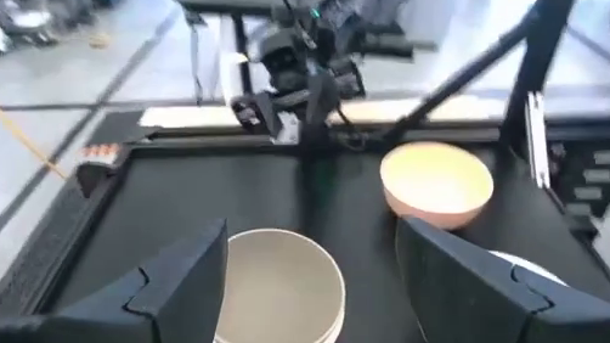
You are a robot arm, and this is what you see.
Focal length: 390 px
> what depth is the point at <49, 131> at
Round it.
2.54 m
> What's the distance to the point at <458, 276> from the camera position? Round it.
0.08 m
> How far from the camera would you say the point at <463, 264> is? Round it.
0.08 m
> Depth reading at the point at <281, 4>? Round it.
0.55 m
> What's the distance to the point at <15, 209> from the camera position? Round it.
1.96 m
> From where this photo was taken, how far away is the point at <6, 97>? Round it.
2.96 m
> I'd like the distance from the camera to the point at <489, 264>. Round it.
0.08 m
